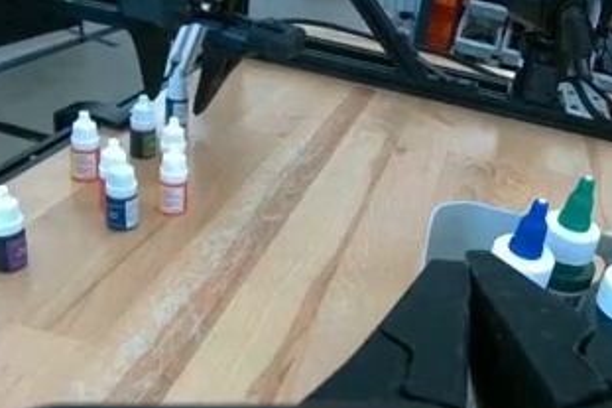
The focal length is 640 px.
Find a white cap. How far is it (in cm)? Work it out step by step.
Location: (2, 217)
Edge pixels: (3, 186), (3, 235)
Apparent size = 235 - 186 = 49 px
Actual size ≈ 2.6 cm
Distance = focal length · actual size / apparent size = 640 · 2.6 / 49 = 34.0 cm
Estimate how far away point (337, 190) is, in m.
0.498
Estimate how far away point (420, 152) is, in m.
0.585
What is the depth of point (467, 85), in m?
0.714
